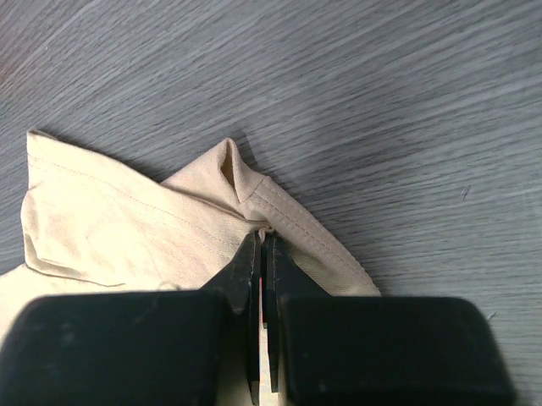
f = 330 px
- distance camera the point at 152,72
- Around 5.9 in.
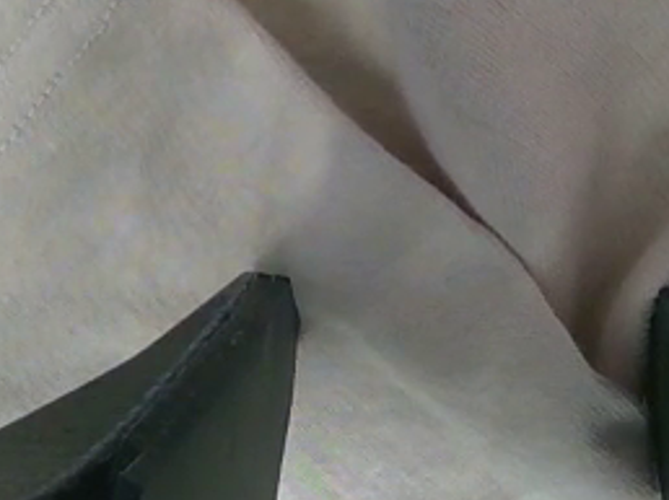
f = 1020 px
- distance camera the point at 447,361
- Around 5.9 in.
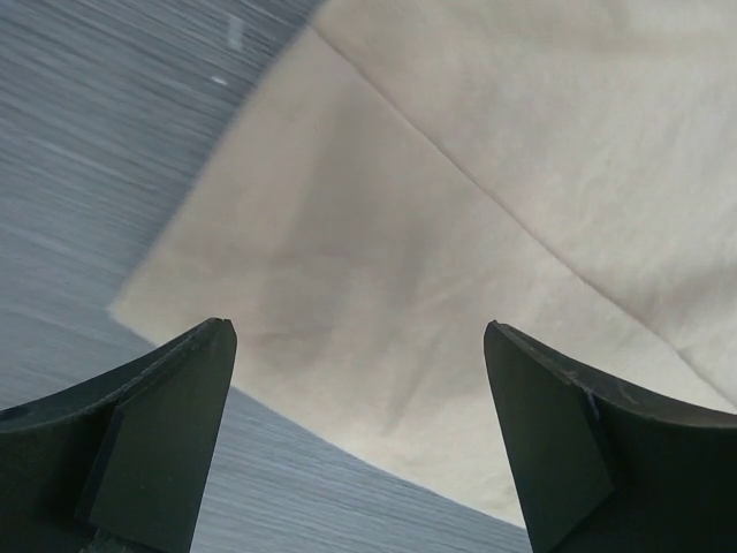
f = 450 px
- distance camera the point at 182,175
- Around 6.8 in.
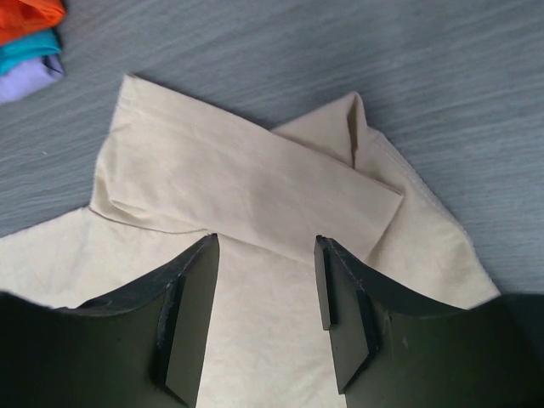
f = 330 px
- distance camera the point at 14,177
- Around 11.2 in.
